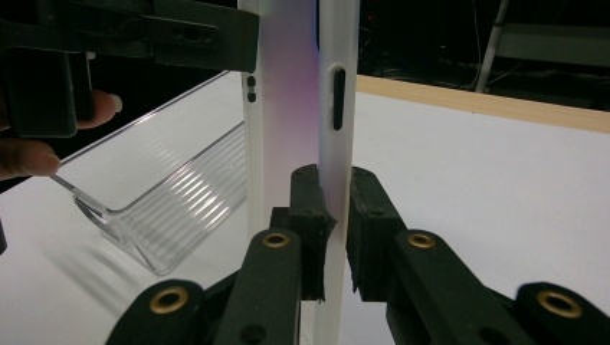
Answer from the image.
Between the spot at (279, 45) and the spot at (82, 168), how far is it (centimetres)? Roughly is fine.
32 cm
dist the spot at (475, 181) to the spot at (327, 105) (centimetres)? Roughly is fine.
25 cm
Estimate how far from the lens the spot at (289, 39) is. (Unit: centimetres) Roughly is fine.
14 cm
Work out how far the spot at (146, 130) is from the camera's viewpoint. (Unit: centimetres) Roughly is fine.
41 cm
How far away does the spot at (82, 168) sit from the point where this was shot (centimetres)? Roughly is fine.
35 cm
